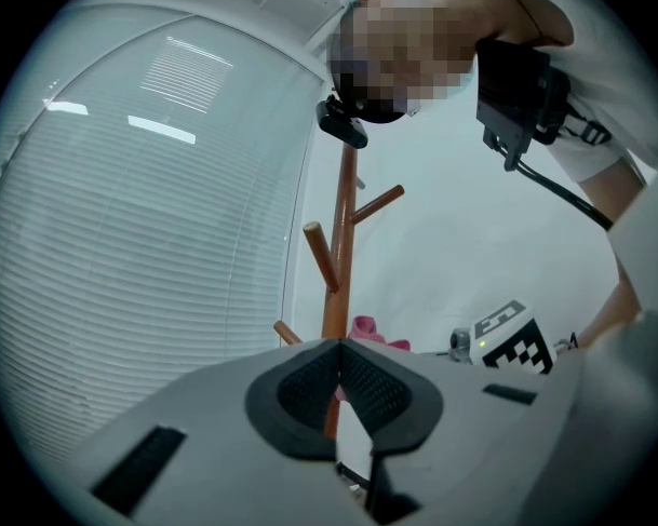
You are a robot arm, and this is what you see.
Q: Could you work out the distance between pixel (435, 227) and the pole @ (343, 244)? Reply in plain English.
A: The segment joining pixel (435, 227) and the pole @ (343, 244) has a length of 269 millimeters.
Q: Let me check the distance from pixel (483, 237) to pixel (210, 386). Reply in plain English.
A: The distance separating pixel (483, 237) and pixel (210, 386) is roughly 409 millimeters.
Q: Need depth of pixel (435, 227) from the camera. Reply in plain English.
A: From the viewpoint of this photo, pixel (435, 227) is 304 millimeters away.
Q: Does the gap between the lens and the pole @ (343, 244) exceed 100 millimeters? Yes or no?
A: Yes
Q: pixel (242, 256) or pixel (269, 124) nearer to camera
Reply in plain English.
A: Weighing pixel (242, 256) against pixel (269, 124) for camera distance, the nearer is pixel (242, 256).
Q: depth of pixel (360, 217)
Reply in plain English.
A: Pixel (360, 217) lies at roughly 157 millimeters from the camera.
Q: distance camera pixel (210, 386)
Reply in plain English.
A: From where the picture was taken, pixel (210, 386) is about 47 millimeters away.
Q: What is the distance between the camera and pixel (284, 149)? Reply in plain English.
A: The camera depth at pixel (284, 149) is 556 millimeters.
